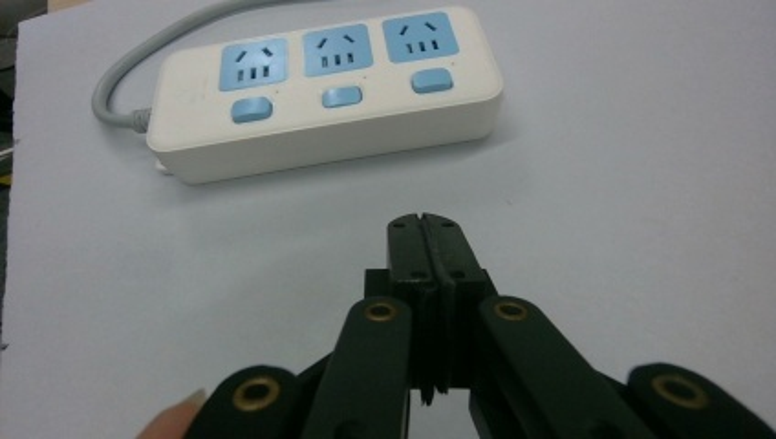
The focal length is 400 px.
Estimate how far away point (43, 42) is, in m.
0.273
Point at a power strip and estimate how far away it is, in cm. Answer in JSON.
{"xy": [377, 86], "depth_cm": 18.5}
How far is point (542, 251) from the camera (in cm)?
17.1
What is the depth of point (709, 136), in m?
0.194
